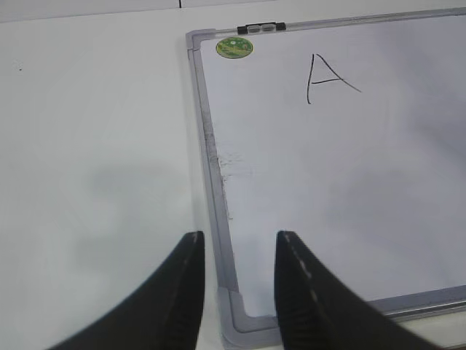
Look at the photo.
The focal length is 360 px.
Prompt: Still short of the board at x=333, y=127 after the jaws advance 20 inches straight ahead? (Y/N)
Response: N.

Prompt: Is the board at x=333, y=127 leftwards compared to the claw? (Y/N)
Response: N.

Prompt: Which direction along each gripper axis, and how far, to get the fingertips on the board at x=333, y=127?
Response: Right by 4.5 inches, down by 1.5 inches, forward by 12.4 inches.

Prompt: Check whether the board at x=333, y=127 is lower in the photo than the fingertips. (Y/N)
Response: N.

